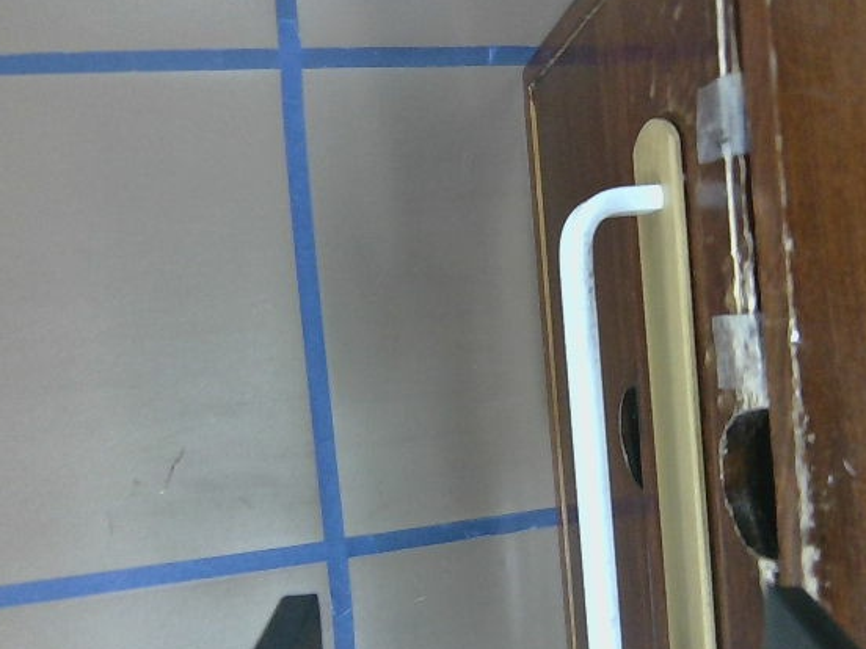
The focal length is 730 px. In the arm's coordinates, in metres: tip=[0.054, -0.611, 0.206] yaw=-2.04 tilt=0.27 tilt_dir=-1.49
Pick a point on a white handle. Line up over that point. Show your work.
White handle: at (604, 641)
Where the gripper would land: (413, 471)
Offset right in the image ~ 0.038 m
Offset up in the image ~ -0.033 m
Image right, in the arm's axes = (cos(yaw), sin(yaw)) = (cos(-2.04), sin(-2.04)) = (-0.452, -0.892)
Image up, in the arm's axes = (-sin(yaw), cos(yaw)) = (0.892, -0.452)
Move = offset right * image right + offset up * image up = 0.038 * (-0.452, -0.892) + (-0.033) * (0.892, -0.452) = (-0.047, -0.019) m
New position = tip + move = (0.054, -0.611) + (-0.047, -0.019) = (0.007, -0.630) m
Length of the move = sqrt((-0.047)**2 + (-0.019)**2) = 0.051 m
Lined up already (within 0.02 m)? 0.051 >= 0.02, so no
